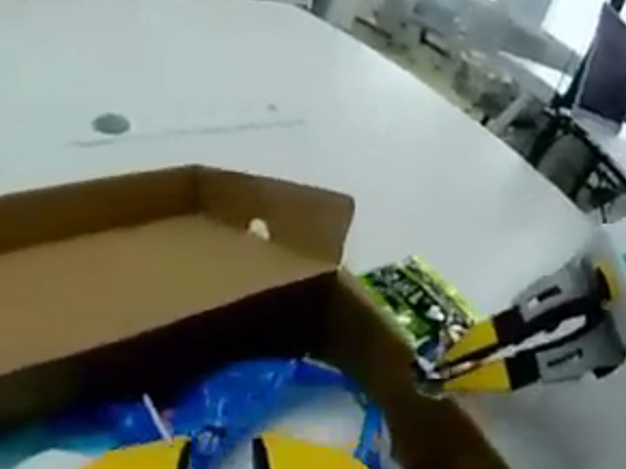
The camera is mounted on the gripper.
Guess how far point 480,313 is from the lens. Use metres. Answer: 0.408
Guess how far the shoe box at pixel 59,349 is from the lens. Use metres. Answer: 0.151
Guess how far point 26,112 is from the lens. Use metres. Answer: 0.398
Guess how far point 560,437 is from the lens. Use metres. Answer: 0.325
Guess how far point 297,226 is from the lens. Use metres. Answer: 0.276
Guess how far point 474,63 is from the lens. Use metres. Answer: 2.436
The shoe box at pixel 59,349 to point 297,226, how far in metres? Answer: 0.160
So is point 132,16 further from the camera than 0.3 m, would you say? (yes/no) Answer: yes
